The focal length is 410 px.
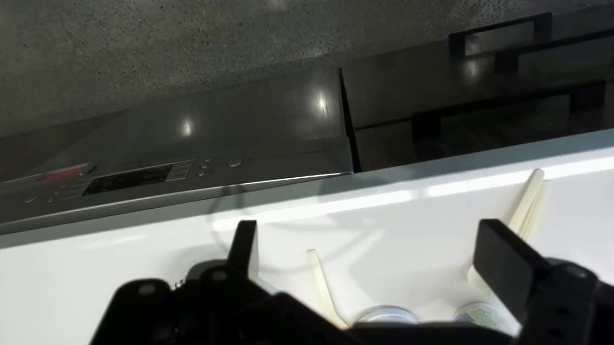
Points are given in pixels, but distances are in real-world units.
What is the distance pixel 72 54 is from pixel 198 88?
389 millimetres

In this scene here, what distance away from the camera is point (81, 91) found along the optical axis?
4.125 feet

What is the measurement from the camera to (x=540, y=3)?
43.99 inches

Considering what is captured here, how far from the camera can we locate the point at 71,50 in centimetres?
120.7

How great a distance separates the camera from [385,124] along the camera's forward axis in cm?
57.6

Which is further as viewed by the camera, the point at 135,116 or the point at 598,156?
the point at 135,116

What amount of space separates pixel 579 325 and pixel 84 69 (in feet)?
4.610

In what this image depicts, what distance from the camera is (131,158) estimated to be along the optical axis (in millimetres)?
644

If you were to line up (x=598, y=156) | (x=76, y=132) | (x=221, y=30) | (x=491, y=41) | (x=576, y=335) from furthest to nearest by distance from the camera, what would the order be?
1. (x=221, y=30)
2. (x=76, y=132)
3. (x=491, y=41)
4. (x=598, y=156)
5. (x=576, y=335)

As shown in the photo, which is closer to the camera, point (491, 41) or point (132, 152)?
point (132, 152)

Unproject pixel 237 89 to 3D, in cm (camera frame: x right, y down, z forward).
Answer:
(-18.5, -22.0, 108.2)

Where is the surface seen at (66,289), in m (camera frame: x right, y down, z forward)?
(-0.298, 0.145, 0.490)

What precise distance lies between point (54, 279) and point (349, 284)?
35.9 centimetres

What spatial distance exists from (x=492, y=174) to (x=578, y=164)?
0.077 metres

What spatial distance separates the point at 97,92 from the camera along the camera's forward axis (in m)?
1.258

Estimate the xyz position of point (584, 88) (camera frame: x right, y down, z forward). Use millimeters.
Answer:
(313, -95, 476)

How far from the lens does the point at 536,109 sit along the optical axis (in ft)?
1.657

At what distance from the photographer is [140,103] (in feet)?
4.175

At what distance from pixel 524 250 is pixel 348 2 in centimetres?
111.1

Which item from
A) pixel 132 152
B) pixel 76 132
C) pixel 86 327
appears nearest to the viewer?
pixel 86 327

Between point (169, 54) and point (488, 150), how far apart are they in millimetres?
1034

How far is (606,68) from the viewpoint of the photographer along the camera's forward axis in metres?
0.583

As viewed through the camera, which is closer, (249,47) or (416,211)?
(416,211)
